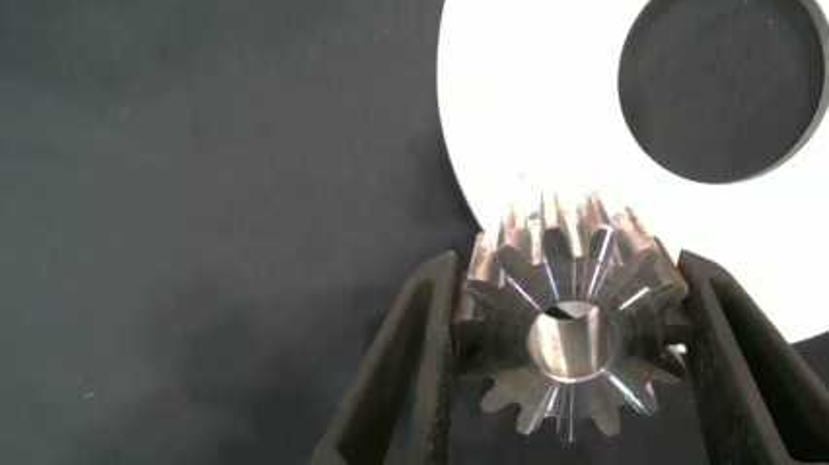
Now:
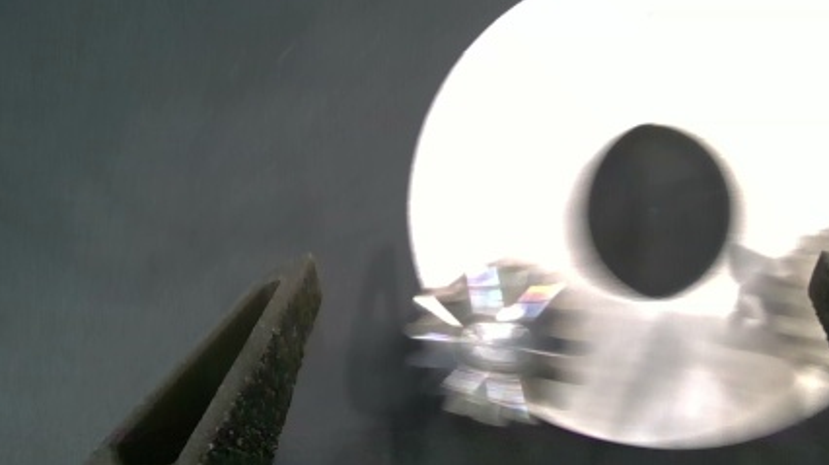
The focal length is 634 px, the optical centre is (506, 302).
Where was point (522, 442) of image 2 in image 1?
hidden
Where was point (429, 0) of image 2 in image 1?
out of view
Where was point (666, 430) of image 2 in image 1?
hidden
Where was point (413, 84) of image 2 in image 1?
out of view
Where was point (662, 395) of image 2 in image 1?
hidden
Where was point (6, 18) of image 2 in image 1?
out of view
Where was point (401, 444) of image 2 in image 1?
hidden
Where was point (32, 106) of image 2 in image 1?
out of view
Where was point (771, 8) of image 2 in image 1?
out of view
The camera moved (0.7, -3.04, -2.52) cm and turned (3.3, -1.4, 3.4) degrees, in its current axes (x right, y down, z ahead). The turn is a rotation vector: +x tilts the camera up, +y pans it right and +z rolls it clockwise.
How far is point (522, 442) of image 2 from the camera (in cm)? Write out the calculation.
Same point in image 1: hidden, so can't triangulate
Depth ≈ 19.8 cm
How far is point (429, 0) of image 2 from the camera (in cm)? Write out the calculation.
Same point in image 1: out of view, so can't triangulate
Depth ≈ 17.7 cm
